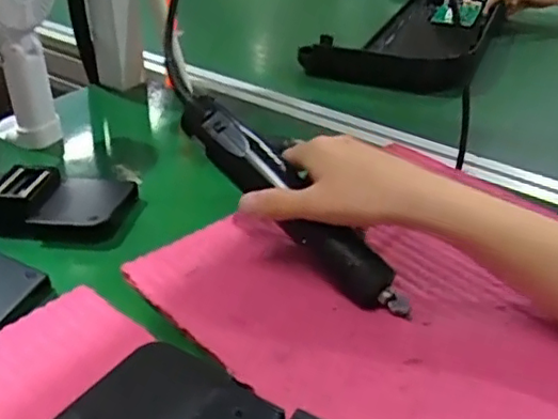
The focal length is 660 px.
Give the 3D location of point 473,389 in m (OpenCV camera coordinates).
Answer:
(0.112, 0.104, 0.377)

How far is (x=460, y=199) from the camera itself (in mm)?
401

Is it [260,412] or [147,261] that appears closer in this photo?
[260,412]

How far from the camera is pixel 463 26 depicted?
0.928 metres

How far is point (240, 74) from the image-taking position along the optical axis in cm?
225.6

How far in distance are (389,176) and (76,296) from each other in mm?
222

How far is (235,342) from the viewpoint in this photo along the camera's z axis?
411mm

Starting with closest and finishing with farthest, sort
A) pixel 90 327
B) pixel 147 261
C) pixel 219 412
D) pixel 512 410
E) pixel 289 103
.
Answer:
pixel 219 412 < pixel 512 410 < pixel 90 327 < pixel 147 261 < pixel 289 103

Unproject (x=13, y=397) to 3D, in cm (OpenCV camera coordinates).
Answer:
(-15.0, 10.6, 37.5)

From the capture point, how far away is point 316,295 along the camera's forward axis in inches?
17.69

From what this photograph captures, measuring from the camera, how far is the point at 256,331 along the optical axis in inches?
16.60

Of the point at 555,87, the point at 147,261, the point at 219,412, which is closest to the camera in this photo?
the point at 219,412

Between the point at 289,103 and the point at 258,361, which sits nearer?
the point at 258,361

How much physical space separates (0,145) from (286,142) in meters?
0.273

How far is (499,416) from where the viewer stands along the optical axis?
14.16 inches

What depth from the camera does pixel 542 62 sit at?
0.835 m

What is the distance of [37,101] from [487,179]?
1.386ft

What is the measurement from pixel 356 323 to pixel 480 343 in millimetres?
78

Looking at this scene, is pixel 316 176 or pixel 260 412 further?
pixel 316 176

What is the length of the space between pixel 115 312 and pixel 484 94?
0.590 metres

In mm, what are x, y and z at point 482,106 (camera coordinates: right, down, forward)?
(265, -134, 845)

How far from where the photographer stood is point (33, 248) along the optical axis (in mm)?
507
